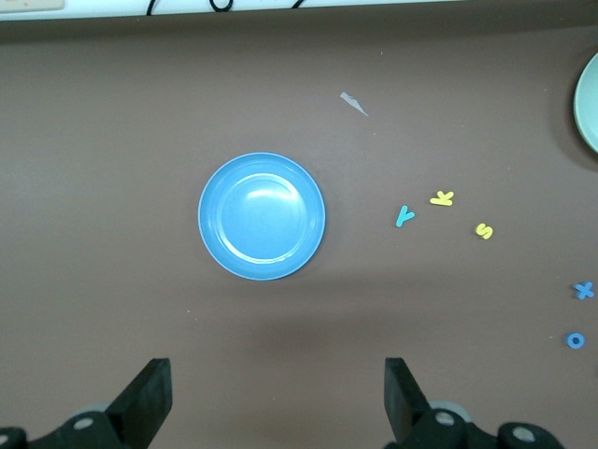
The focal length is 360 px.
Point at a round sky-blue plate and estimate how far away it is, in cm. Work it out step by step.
Pixel: (263, 218)
Opposite edges: (262, 152), (262, 280)
Size in the image = 280 - 152 = 128 px
Physical size ~ 19.9 cm
Depth = focal length * physical size / size in the image = 360 * 19.9 / 128 = 56.0 cm
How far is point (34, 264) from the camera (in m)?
0.609
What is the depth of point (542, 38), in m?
0.549
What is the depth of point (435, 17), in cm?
55.6
